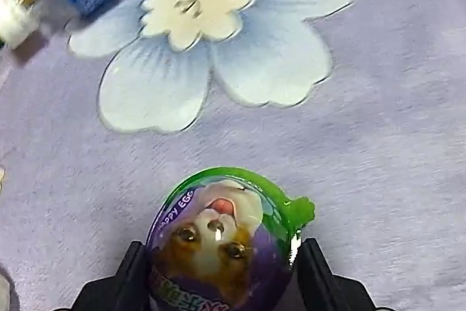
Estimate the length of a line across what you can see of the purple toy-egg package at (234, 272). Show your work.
Real size: about 4.8 cm
Endpoints: (147, 239), (284, 292)
Size in pixels = sqrt((284 - 147)^2 + (292 - 239)^2) = 147 px
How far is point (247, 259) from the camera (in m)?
0.104
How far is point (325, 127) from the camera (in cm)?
15.1
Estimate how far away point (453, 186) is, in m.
0.130
